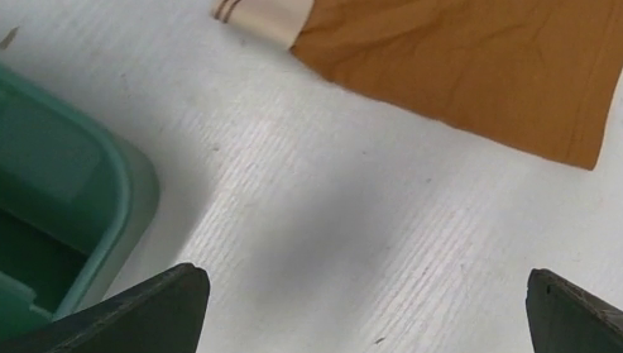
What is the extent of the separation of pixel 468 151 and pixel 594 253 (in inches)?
3.52

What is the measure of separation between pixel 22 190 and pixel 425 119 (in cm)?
19.3

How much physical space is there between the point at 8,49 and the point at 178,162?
0.090m

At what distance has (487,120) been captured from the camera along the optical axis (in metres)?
0.272

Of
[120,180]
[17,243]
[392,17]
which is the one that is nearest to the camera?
[120,180]

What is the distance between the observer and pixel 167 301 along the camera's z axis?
12.8 centimetres

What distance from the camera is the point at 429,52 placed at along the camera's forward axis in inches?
10.64

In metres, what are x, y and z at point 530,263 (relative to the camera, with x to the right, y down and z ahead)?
(0.115, 0.046, 0.273)

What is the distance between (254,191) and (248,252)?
0.098ft

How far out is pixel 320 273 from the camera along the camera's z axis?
0.894 ft

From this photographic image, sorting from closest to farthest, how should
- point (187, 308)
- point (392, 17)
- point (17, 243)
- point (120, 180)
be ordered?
point (187, 308)
point (120, 180)
point (17, 243)
point (392, 17)

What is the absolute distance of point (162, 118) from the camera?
0.272 meters

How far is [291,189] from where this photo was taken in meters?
0.272

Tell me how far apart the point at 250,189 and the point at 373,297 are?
0.267 ft

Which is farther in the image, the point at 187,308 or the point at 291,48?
the point at 291,48

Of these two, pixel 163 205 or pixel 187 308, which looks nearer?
pixel 187 308

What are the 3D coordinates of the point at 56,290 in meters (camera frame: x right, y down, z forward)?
(-0.096, 0.044, 0.218)

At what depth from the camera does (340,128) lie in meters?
0.273

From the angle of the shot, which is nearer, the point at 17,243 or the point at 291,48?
the point at 17,243

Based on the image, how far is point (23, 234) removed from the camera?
25.7 cm

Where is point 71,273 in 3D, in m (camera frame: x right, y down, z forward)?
(-0.101, 0.042, 0.245)

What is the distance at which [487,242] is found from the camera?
27.3 centimetres
